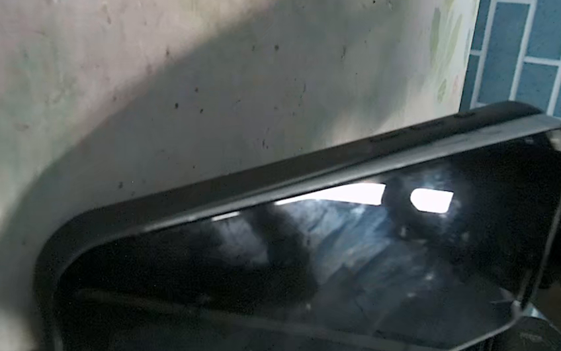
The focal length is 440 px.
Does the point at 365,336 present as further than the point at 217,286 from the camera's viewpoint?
Yes

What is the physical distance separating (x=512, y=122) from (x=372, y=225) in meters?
0.056

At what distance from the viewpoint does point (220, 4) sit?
114 mm

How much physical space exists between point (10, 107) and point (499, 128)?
0.127 m

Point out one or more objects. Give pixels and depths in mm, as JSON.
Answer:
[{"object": "black phone case", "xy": [294, 167], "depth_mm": 106}]

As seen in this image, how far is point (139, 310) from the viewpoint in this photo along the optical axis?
91mm

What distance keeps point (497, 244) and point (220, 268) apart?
3.83 inches

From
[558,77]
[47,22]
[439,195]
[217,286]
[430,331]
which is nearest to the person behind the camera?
[47,22]

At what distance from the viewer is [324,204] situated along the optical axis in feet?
0.352

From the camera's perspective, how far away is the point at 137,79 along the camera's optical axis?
95 mm

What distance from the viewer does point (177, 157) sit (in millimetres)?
114

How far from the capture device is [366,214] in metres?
0.116

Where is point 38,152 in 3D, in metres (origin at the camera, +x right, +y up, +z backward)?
(-0.046, 0.004, -0.078)

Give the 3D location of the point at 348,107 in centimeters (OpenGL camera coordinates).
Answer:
(3.1, 3.1, -22.0)

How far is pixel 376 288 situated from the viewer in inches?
5.09

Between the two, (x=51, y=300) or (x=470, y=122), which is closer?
(x=51, y=300)

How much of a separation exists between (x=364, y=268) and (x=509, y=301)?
0.078 m

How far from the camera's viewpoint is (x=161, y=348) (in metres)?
0.097
